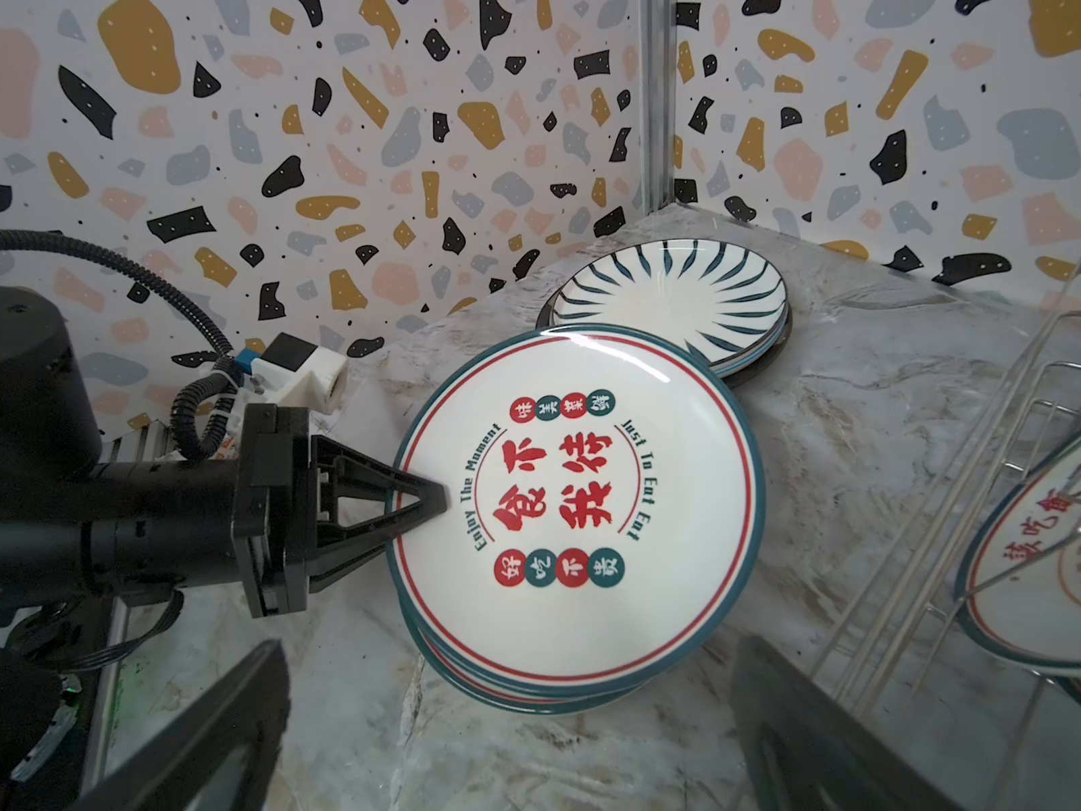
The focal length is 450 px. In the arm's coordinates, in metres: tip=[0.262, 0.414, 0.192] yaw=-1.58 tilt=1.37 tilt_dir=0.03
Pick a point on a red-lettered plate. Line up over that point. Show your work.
Red-lettered plate: at (573, 505)
Where the gripper would land: below the image
Offset right in the image ≈ 0.017 m
Offset up in the image ≈ 0.127 m
Image right, in the arm's axes = (cos(yaw), sin(yaw)) = (cos(-1.58), sin(-1.58)) = (-0.009, -1.000)
Image up, in the arm's axes = (-sin(yaw), cos(yaw)) = (1.000, -0.009)
Move = offset right * image right + offset up * image up = 0.017 * (-0.009, -1.000) + 0.127 * (1.000, -0.009) = (0.127, -0.018) m
Target = tip + move = (0.262, 0.414) + (0.127, -0.018) = (0.389, 0.396) m
Distance to move = sqrt(0.127^2 + (-0.018)^2) = 0.128 m
Lined up already (within 0.02 m)? 0.128 >= 0.02, so no
